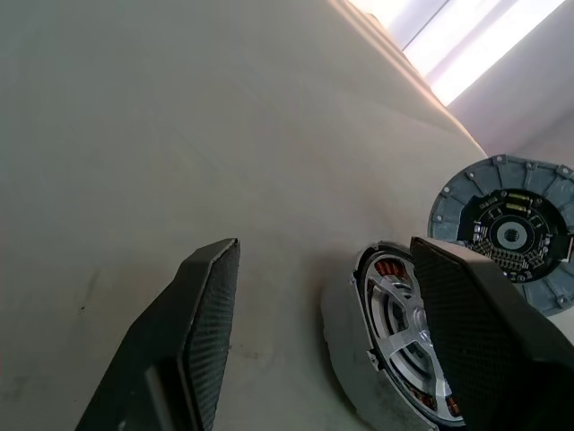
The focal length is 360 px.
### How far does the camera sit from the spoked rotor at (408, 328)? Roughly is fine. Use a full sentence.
The spoked rotor at (408, 328) lies at roughly 16cm from the camera.

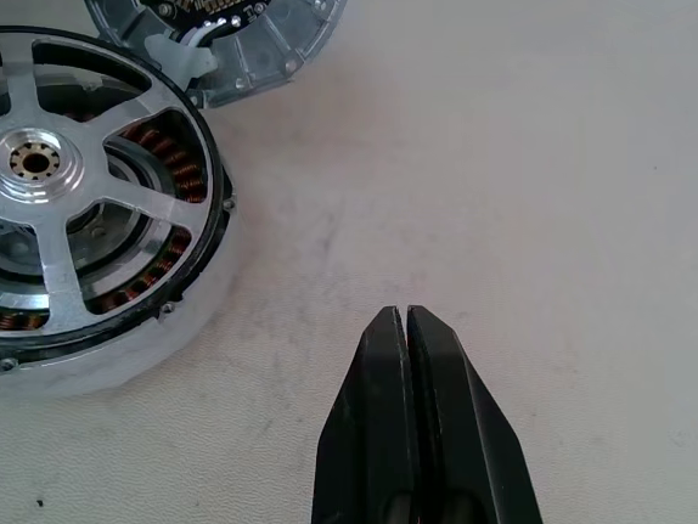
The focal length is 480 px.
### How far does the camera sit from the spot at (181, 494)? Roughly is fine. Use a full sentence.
The spot at (181, 494) lies at roughly 12cm from the camera.

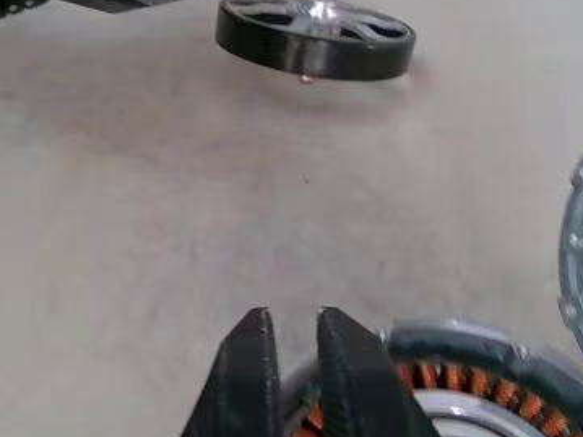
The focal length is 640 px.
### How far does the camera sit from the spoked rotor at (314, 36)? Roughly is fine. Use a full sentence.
The spoked rotor at (314, 36) lies at roughly 23cm from the camera.

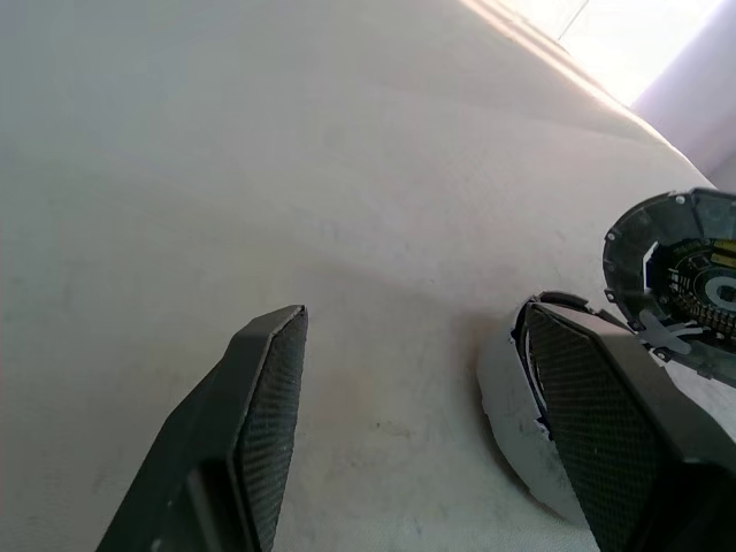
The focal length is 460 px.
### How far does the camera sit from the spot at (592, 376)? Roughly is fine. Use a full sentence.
The spot at (592, 376) lies at roughly 8cm from the camera.

